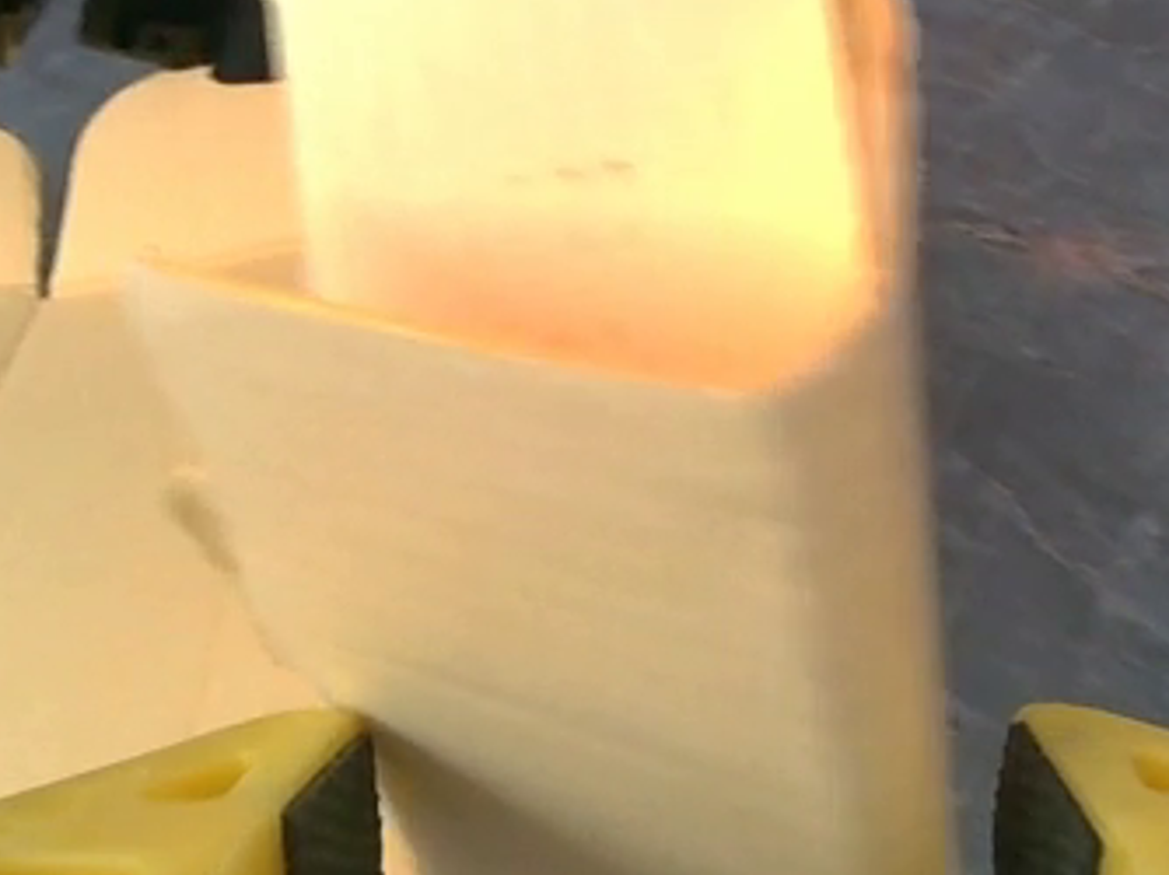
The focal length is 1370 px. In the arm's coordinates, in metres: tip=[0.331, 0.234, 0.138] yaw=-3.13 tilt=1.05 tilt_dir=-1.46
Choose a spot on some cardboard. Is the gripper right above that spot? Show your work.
Cardboard: at (568, 488)
Spot straight below the gripper: (684, 772)
Error right in the image ~ -0.001 m
Error up in the image ~ 0.008 m
Image right, in the arm's axes = (cos(yaw), sin(yaw)) = (cos(-3.13), sin(-3.13)) = (-1.000, -0.012)
Image up, in the arm's axes = (-sin(yaw), cos(yaw)) = (0.012, -1.000)
Move = error right * image right + error up * image up = -0.001 * (-1.000, -0.012) + 0.008 * (0.012, -1.000) = (0.001, -0.008) m
New position = tip + move = (0.331, 0.234) + (0.001, -0.008) = (0.332, 0.226) m
Length of the move = sqrt(0.001**2 + (-0.008)**2) = 0.008 m
Lined up (within 0.02 m)? 0.008 < 0.02, so yes
